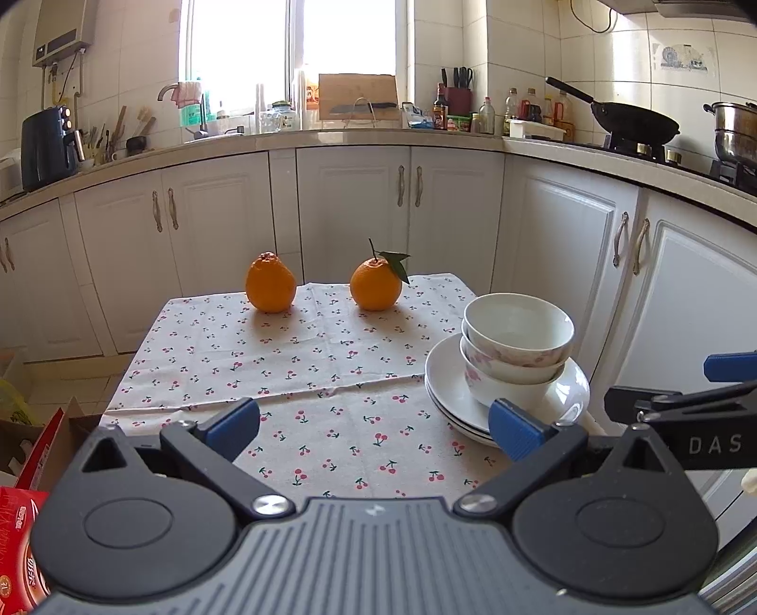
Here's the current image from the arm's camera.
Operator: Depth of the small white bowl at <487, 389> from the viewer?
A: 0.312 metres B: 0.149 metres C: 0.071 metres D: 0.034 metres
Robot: A
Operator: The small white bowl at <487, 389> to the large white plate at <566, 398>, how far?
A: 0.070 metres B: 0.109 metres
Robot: B
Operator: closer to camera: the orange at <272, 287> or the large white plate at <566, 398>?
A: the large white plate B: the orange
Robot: A
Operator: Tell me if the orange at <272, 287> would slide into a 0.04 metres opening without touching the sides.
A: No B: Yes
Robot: A
